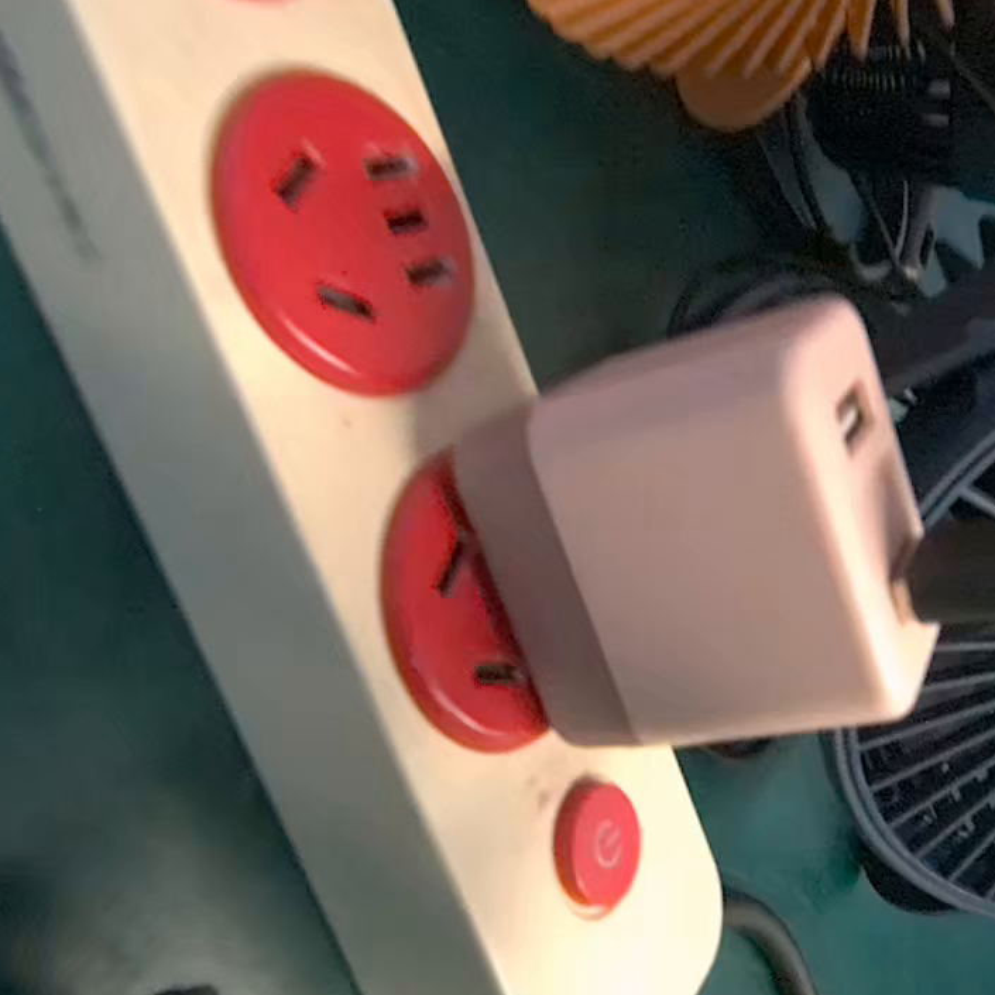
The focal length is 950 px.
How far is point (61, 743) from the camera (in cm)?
9.9
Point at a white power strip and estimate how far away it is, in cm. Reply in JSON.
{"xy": [93, 51], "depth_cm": 8.5}
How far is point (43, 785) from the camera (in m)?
0.097
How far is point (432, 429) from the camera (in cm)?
11.0
